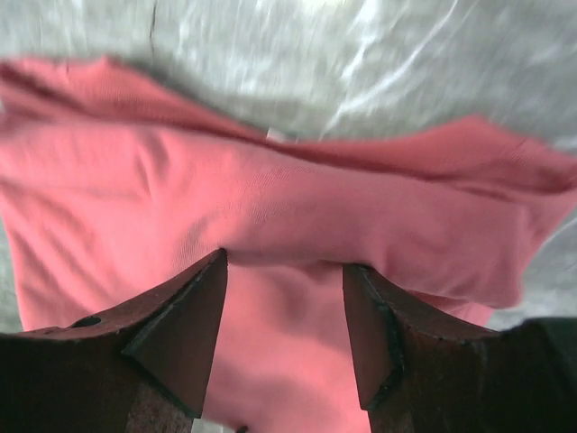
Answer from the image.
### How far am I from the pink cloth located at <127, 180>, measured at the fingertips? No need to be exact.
Distance is 8 cm.

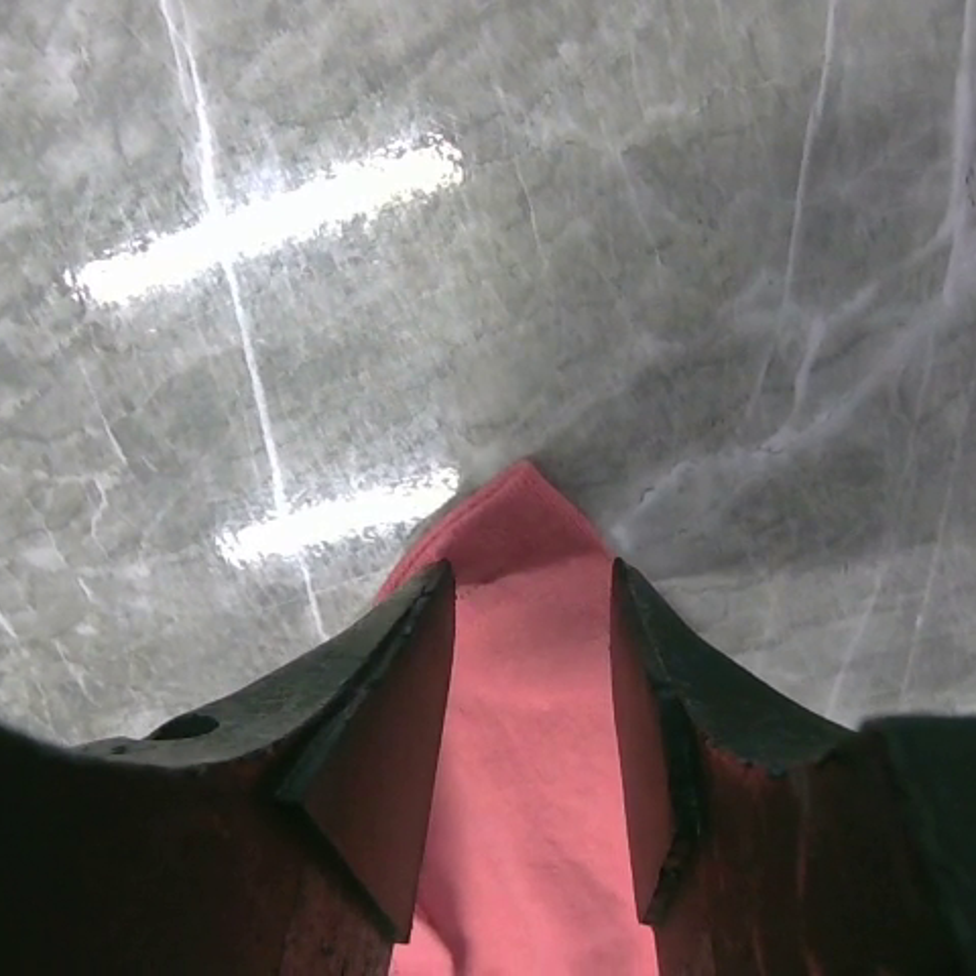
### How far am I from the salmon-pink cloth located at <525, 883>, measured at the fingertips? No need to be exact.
Distance is 9 cm.

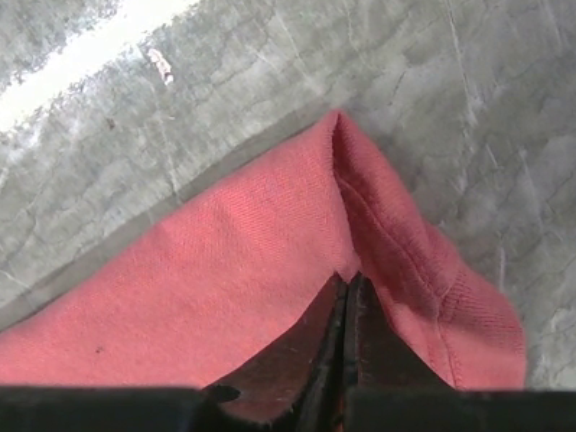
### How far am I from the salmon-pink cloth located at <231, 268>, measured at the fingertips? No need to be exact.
Distance is 3 cm.

